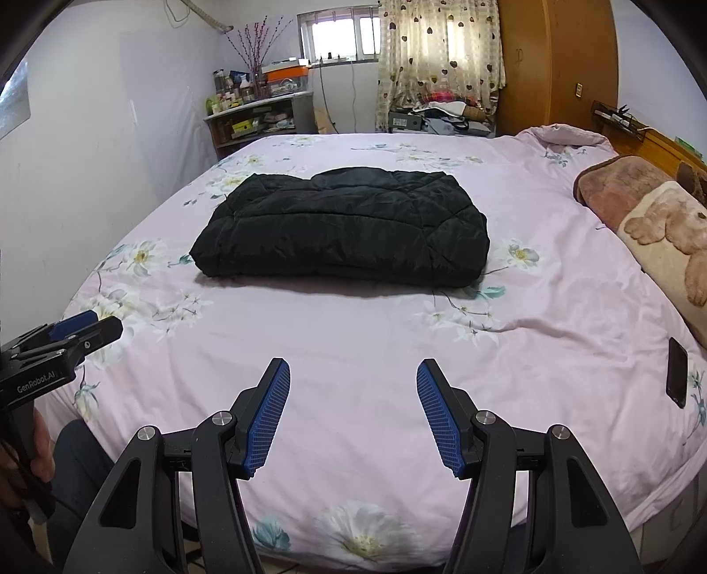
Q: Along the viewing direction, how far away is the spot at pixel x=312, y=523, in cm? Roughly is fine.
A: 18 centimeters
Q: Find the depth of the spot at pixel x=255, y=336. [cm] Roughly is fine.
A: 35 centimeters
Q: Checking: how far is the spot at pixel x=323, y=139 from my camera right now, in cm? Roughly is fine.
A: 108 centimeters
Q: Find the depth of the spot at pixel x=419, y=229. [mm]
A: 369 millimeters
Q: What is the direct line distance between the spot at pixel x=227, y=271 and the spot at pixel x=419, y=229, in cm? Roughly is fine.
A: 31 centimeters
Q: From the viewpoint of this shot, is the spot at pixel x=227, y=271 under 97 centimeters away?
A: yes
